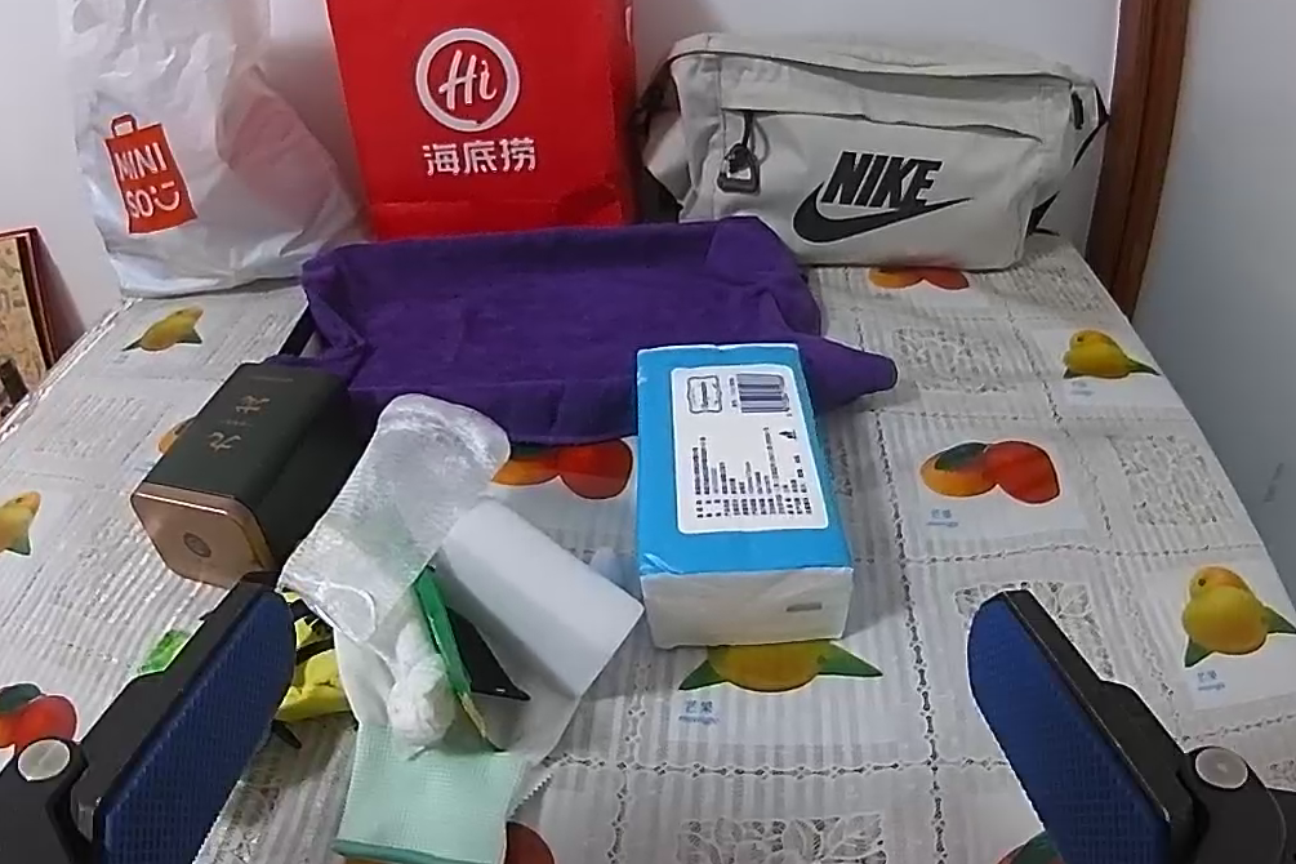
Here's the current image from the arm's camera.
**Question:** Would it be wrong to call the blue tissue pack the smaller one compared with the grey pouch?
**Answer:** No

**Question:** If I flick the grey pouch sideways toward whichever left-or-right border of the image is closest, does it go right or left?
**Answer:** Right

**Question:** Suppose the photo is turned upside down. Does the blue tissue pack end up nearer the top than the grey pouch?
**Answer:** Yes

